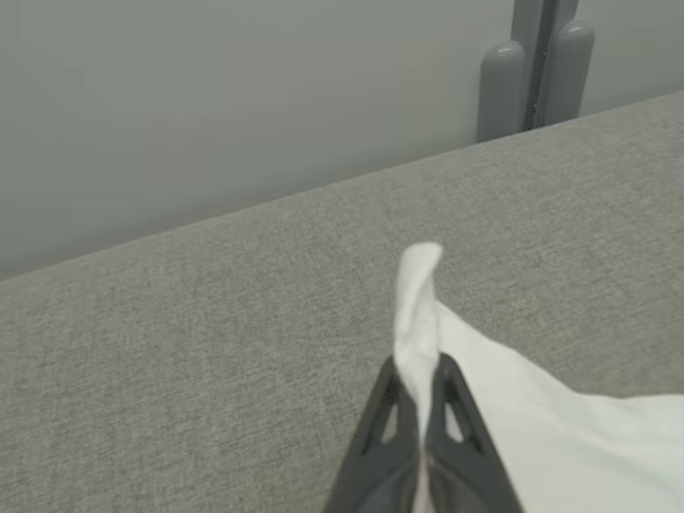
> Can you see whether the spot at pixel [301, 16] or the spot at pixel [432, 107] is farther from the camera?
the spot at pixel [432, 107]
> From the camera's point of view, which is nearer: the spot at pixel [458, 1] or the spot at pixel [644, 223]?
The spot at pixel [644, 223], it seems.
> So how much further back is the spot at pixel [101, 122] than the spot at pixel [427, 202], then?
The spot at pixel [101, 122] sits 225 millimetres further back.
